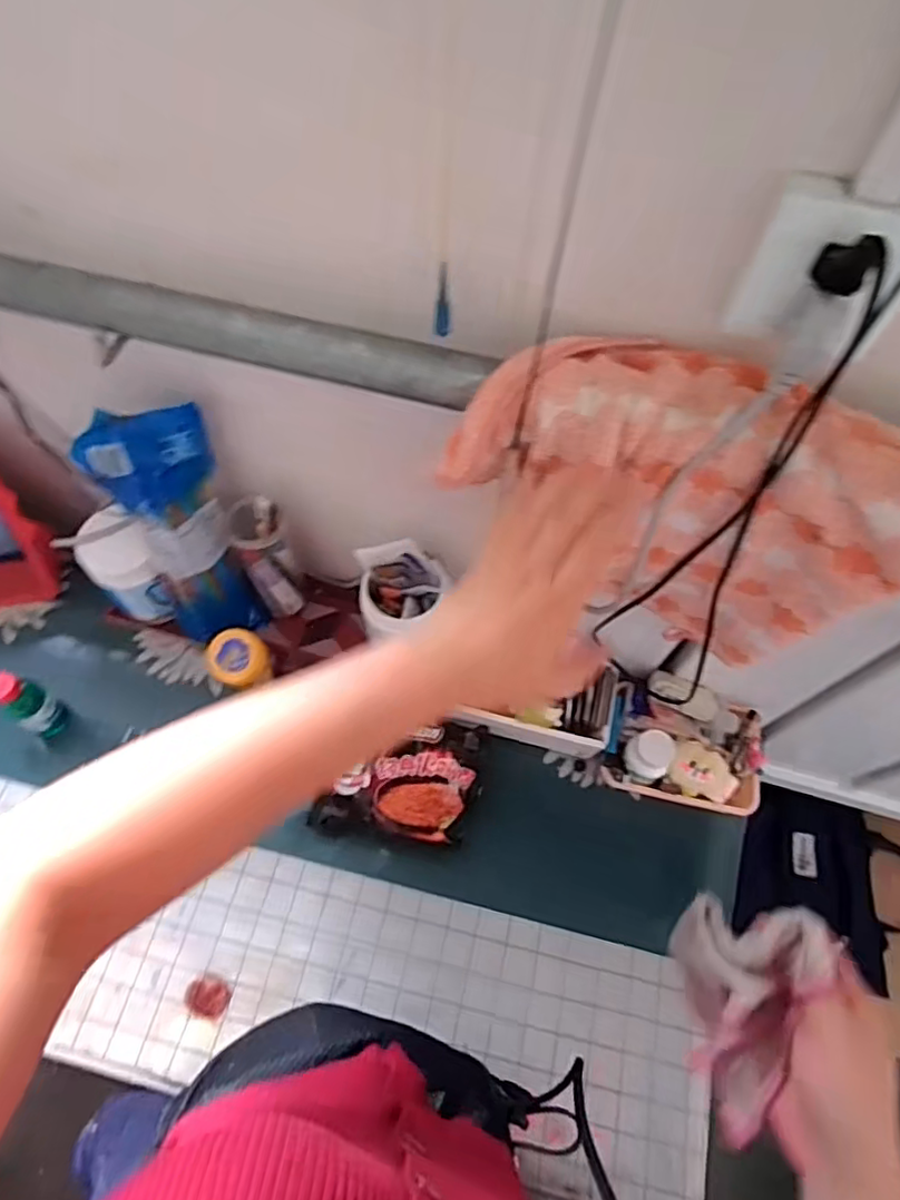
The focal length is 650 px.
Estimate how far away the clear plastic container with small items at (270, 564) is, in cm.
76.2
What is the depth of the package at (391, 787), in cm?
71.8
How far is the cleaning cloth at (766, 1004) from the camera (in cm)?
38.3
